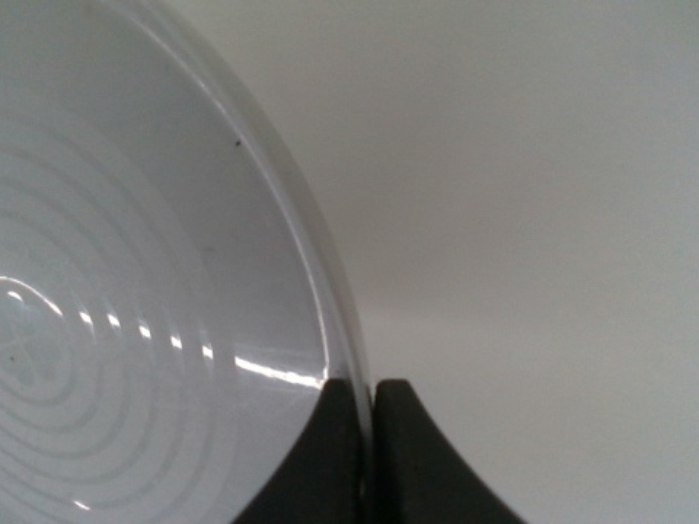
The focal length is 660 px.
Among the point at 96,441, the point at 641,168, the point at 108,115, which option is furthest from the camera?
the point at 641,168

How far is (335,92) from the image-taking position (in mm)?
218

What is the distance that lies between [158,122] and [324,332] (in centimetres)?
11.2

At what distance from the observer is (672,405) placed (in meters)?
0.204

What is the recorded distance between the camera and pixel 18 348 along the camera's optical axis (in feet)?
0.456

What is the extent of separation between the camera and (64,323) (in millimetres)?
135

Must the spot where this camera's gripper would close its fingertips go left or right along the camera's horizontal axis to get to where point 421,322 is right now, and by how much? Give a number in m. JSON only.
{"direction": "right", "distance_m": 0.022}

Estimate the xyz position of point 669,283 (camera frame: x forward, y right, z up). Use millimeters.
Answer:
(202, 95, -6)

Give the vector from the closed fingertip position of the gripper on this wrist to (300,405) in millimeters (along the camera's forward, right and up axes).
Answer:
(10, -12, 4)

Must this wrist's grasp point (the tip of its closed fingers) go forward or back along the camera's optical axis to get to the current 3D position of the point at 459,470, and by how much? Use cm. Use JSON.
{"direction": "back", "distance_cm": 3.2}

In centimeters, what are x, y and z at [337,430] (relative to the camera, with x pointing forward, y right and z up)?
(9.7, -0.2, -2.5)

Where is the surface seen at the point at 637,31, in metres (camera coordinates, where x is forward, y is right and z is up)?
(0.199, 0.084, 0.068)

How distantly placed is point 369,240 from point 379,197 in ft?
0.049

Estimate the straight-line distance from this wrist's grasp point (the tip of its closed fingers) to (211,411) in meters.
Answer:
0.033

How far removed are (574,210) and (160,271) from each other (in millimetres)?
134

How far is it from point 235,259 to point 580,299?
127mm

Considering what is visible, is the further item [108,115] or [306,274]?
[306,274]

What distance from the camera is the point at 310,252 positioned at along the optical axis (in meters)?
0.225

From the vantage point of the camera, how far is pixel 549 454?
0.699ft

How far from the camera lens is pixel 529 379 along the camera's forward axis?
21.3 cm

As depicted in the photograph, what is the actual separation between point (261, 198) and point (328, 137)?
0.105 m

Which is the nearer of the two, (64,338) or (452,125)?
(64,338)

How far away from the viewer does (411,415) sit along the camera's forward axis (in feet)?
0.337

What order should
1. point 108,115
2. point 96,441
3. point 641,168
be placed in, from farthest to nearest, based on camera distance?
point 641,168 → point 96,441 → point 108,115

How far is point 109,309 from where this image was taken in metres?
0.131

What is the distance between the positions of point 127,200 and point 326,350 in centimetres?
10.3
